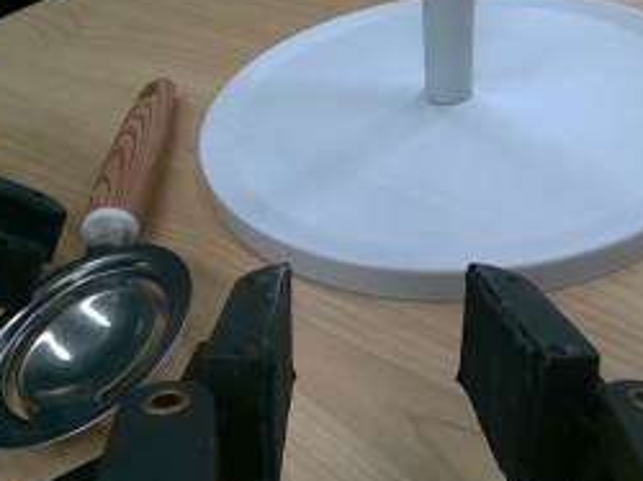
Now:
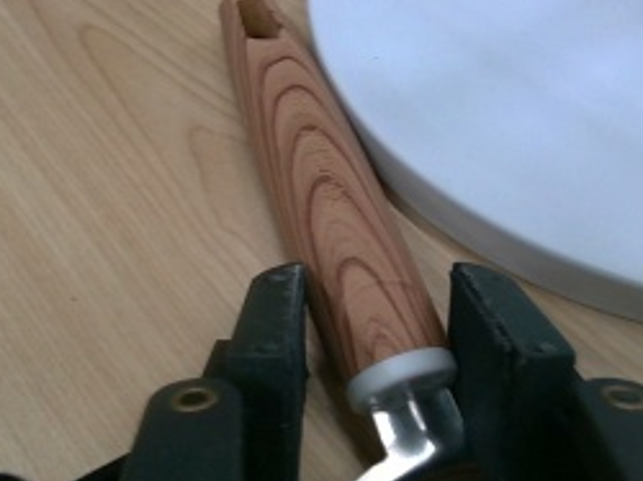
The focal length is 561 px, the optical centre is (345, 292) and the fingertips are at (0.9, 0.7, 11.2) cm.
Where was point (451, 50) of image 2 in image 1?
[293, 162]
